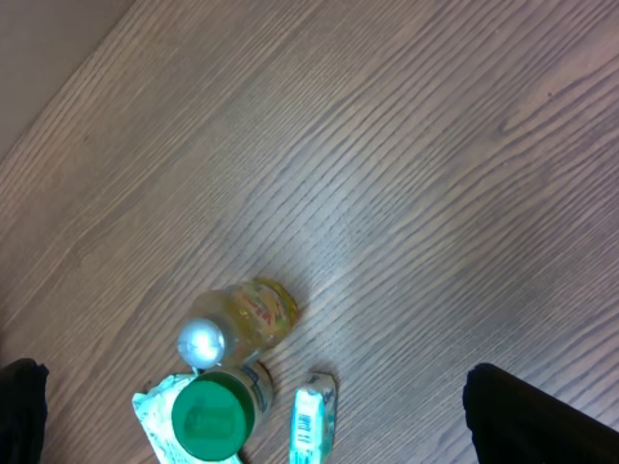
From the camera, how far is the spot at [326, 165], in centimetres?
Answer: 40.4
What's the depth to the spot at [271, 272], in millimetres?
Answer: 410
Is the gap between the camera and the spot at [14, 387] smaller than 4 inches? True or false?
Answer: True
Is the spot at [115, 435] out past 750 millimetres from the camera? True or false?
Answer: False
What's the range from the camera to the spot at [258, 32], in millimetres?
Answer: 418
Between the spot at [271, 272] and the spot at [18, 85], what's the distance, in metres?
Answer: 0.338
